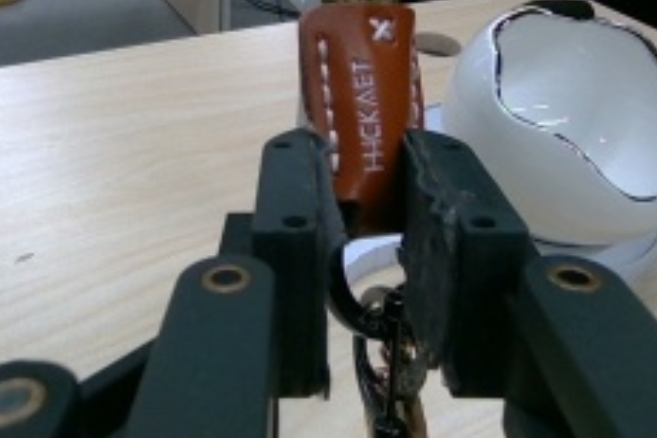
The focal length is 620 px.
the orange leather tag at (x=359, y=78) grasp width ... 2.2 centimetres
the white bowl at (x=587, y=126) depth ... 36.9 centimetres
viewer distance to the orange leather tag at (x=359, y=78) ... 10.9 centimetres
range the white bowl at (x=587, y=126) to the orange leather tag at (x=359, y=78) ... 30.4 centimetres
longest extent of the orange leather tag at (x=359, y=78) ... 4.1 centimetres
